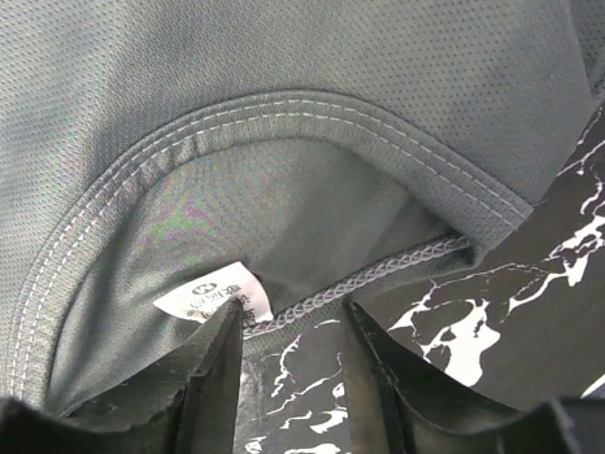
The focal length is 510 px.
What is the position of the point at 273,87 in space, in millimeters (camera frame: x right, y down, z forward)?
(-7, -32, 116)

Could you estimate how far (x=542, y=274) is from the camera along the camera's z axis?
0.484ft

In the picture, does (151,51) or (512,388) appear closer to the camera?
(151,51)

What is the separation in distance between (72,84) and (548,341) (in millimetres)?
155

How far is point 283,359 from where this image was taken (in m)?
0.16

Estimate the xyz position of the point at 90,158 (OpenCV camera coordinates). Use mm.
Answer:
(-52, -17, 124)

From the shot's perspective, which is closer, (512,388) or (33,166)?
(33,166)

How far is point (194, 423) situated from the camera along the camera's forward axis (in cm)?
7.6

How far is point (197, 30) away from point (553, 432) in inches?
4.04

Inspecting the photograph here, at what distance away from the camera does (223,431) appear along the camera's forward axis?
106 millimetres

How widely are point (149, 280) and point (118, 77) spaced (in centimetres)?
5.7

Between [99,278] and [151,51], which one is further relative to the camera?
[99,278]

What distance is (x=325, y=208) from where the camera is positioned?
5.20 inches

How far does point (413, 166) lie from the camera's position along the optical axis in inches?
4.70

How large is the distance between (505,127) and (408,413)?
74 millimetres

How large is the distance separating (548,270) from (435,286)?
1.29 inches

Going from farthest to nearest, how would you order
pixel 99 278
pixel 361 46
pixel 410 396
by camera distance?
1. pixel 99 278
2. pixel 361 46
3. pixel 410 396

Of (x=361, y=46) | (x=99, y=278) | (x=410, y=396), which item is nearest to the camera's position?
(x=410, y=396)

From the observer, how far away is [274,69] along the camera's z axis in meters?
0.11

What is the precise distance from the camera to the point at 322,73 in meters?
0.11

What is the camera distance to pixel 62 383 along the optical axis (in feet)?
0.53

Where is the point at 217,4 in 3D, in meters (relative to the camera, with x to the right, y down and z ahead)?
(-0.018, -0.046, 0.107)

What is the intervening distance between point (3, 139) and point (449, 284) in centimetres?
12.5
